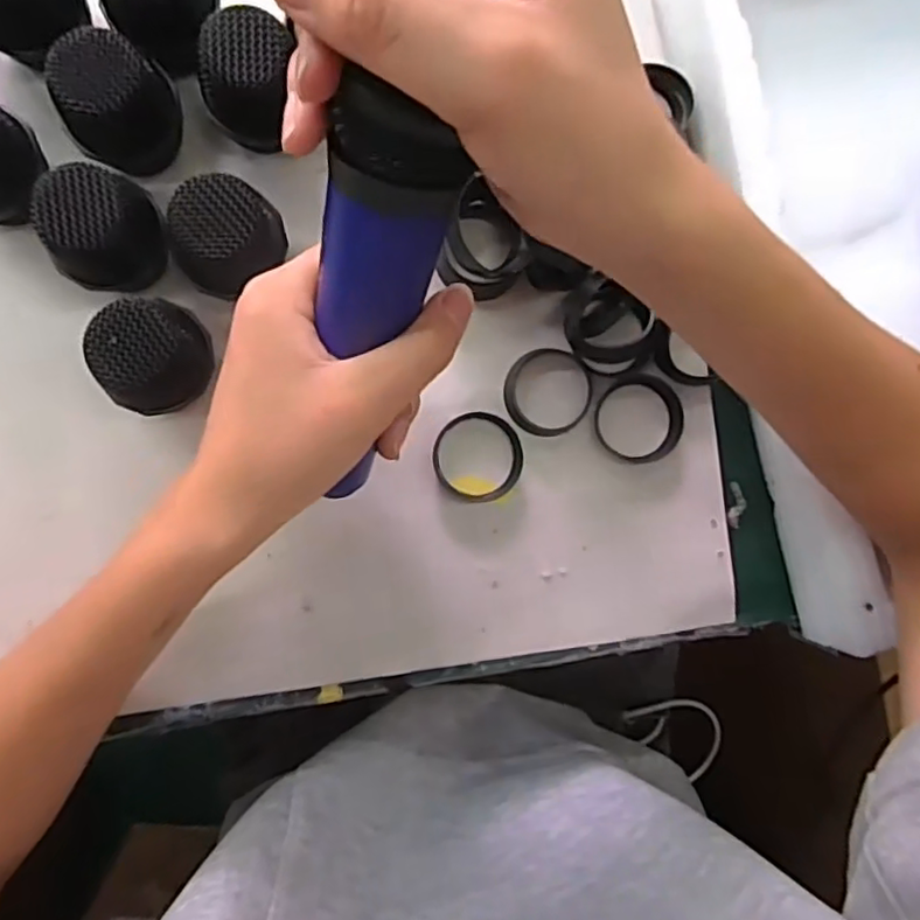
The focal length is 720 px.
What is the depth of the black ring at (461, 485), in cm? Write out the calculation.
Opposite edges: (431, 457), (523, 457)
Physical size ≈ 4.5 cm
Apparent size = 523 - 431 = 92 px
Depth = focal length · physical size / apparent size = 720 · 4.5 / 92 = 35.2 cm
